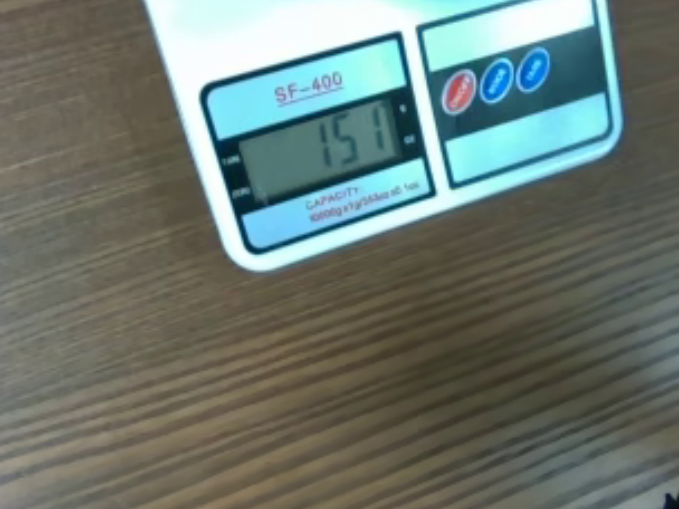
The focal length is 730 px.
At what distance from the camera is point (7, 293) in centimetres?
23.1

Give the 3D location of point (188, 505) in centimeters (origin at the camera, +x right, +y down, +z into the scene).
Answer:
(-5.3, 8.8, 25.2)

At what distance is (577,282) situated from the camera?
0.28 meters

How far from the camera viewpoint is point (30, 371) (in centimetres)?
23.5

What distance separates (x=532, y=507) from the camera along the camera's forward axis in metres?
0.29

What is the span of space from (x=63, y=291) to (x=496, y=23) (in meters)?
0.17

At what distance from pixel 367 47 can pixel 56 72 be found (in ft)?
0.32

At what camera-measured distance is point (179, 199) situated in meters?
0.24

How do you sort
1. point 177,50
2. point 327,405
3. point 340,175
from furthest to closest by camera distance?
point 327,405, point 340,175, point 177,50

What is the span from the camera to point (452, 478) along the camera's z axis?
0.28 m

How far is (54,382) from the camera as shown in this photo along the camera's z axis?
237 millimetres

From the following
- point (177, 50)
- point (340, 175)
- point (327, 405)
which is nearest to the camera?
point (177, 50)

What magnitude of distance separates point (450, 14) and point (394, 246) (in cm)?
8.1

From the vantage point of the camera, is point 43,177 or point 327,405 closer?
point 43,177

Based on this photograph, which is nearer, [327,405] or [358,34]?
[358,34]

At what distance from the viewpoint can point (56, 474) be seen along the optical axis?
24.0 centimetres

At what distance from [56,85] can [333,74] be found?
0.286 feet

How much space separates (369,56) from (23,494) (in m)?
0.18

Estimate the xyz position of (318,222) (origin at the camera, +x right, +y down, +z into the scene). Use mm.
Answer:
(-7, -11, 238)

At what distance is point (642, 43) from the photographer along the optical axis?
0.28 metres

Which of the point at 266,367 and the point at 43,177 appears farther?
the point at 266,367

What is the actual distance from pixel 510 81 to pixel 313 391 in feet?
0.42

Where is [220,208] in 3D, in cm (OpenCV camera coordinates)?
(-3.7, -1.4, 22.9)
